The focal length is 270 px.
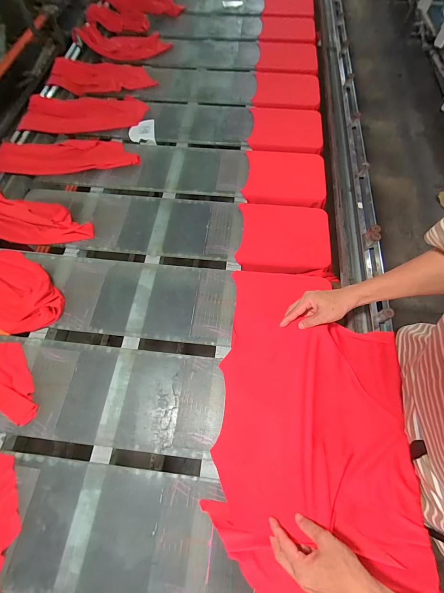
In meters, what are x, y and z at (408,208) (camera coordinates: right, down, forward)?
(1.186, -0.559, 1.741)

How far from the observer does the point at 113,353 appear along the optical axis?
633 mm

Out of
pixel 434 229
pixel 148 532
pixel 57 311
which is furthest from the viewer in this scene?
pixel 57 311

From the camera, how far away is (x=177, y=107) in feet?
3.26

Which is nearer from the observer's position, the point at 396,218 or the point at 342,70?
the point at 342,70

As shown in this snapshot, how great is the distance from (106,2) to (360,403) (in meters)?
1.91

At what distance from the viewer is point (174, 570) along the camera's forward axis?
18.51 inches

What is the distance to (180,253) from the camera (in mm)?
745

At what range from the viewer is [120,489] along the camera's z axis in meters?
0.52

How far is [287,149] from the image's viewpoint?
90.5 cm

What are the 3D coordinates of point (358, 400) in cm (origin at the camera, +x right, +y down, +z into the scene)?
(28.1, 21.3, 56.2)

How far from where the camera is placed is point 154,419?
56.9 centimetres

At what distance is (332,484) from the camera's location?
51.5 centimetres

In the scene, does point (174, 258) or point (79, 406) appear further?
point (174, 258)

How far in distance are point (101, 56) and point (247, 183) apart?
0.90 meters

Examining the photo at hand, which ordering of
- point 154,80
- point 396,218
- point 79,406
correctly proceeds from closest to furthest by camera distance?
point 79,406
point 154,80
point 396,218

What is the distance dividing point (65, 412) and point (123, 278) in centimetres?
33.1

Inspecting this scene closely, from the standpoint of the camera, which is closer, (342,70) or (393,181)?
(342,70)

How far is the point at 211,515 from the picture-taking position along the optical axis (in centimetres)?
49.2

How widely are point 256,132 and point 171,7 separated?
915mm

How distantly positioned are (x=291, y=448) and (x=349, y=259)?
1.573 ft

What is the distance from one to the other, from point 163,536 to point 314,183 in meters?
0.93

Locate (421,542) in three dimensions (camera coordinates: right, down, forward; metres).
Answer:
(0.325, 0.401, 0.446)
